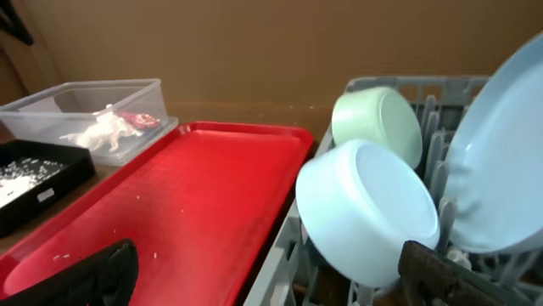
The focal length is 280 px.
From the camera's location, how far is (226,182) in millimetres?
421

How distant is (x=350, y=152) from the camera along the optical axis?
209 mm

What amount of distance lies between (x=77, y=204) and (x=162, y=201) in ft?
0.41

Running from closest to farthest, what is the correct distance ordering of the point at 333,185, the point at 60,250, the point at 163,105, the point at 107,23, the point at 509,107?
the point at 333,185, the point at 509,107, the point at 60,250, the point at 163,105, the point at 107,23

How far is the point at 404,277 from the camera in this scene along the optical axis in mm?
92

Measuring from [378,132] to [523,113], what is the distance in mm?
128

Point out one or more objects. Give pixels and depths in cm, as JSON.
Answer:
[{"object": "plate", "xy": [501, 153], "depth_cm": 25.9}]

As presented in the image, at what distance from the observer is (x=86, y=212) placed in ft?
1.31

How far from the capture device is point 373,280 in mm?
193

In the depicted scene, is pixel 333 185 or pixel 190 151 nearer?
pixel 333 185

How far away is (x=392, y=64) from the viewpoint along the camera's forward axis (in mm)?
529

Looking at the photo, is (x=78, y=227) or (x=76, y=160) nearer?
(x=78, y=227)

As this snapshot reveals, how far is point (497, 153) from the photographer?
26.6cm

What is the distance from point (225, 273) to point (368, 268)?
0.517 feet

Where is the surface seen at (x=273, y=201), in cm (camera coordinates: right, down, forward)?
(0.6, 6.7, 37.0)

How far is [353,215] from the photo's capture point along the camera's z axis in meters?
0.18

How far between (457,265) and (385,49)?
0.53m

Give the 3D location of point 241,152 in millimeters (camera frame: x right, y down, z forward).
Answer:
(-49, 1, 489)
